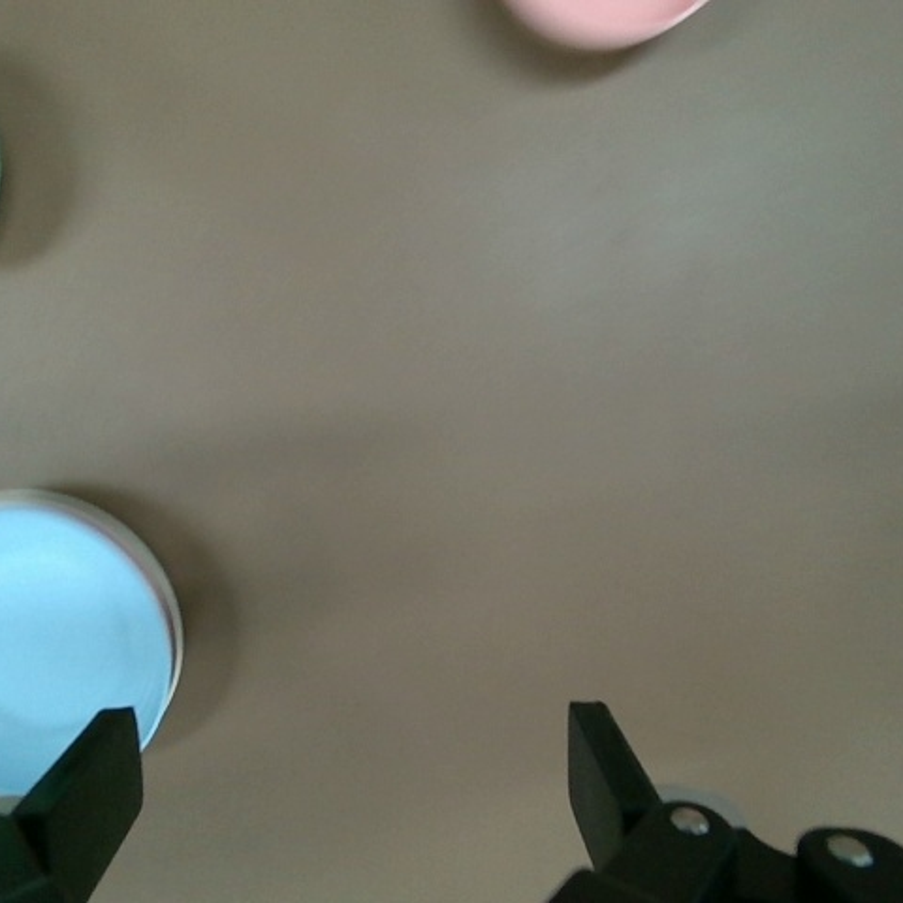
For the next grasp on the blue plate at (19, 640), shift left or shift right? From what I can see, left.
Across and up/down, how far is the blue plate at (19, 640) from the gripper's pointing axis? Go 24.3 cm left and 10.1 cm down.
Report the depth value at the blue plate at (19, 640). Its depth is about 48.3 cm.
